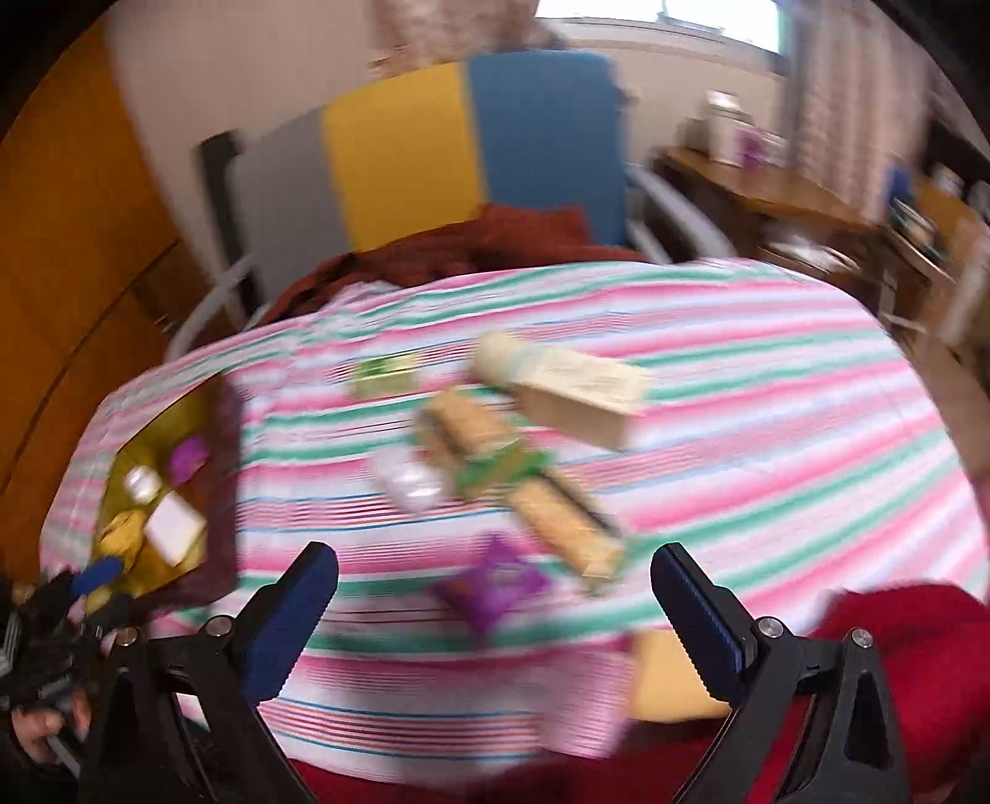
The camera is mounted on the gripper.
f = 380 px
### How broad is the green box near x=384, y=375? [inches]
about 1.6 inches

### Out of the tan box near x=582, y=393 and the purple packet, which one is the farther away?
the tan box

